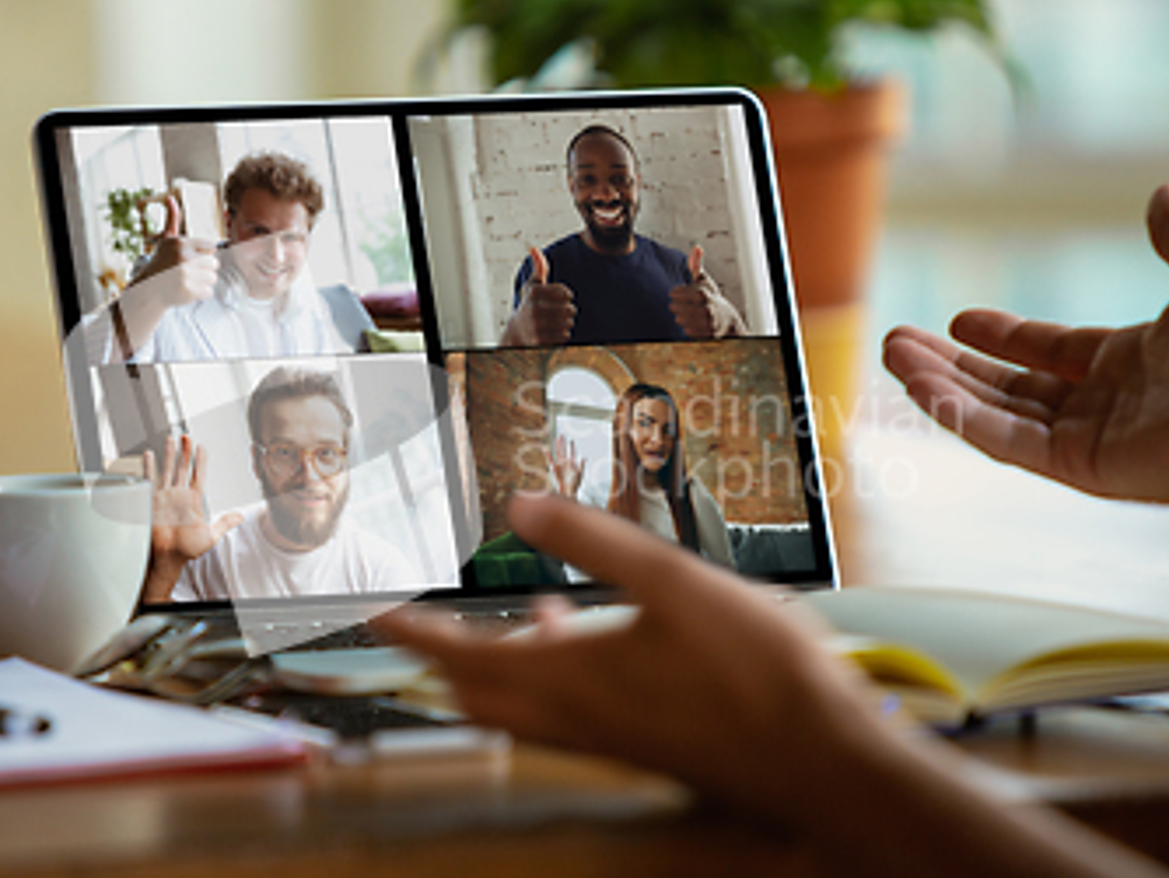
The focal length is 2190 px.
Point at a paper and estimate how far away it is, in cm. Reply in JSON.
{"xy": [19, 757], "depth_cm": 76.1}
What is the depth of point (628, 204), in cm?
106.2
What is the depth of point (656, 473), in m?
1.038
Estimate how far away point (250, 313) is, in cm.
102.4
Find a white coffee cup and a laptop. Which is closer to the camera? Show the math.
White coffee cup: pixel (26, 561), depth ~ 92.9 cm
Laptop: pixel (435, 341), depth ~ 103.7 cm
Comparison: 92.9 < 103.7
Closer: white coffee cup
